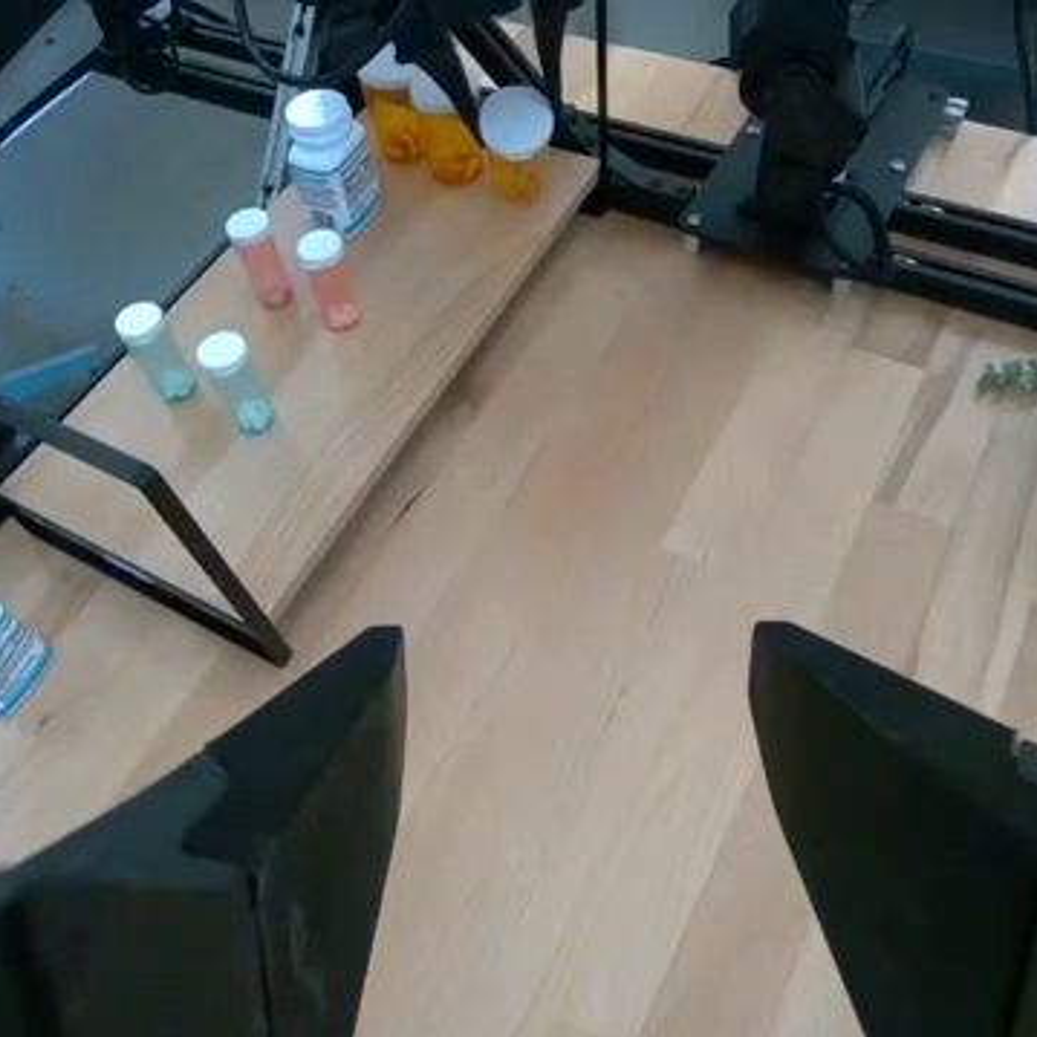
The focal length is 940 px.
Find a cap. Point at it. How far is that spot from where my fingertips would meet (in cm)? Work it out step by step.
Where the fingertips would meet: at (594, 669), depth ≈ 10.9 cm
Cap: at (515, 114), depth ≈ 58.0 cm
Ahead = object depth − fingertip depth = 58.0 − 10.9 = 47.1 cm
Right of the fingertips ≈ -0.3 cm
Down from the fingertips ≈ -26.6 cm
Distance = √(ahead² + right² + down²) = √(47.1² + (-0.3)² + (-26.6)²) = 54.1 cm
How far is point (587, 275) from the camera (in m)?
0.651
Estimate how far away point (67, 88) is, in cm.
234.5
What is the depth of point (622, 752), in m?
0.466
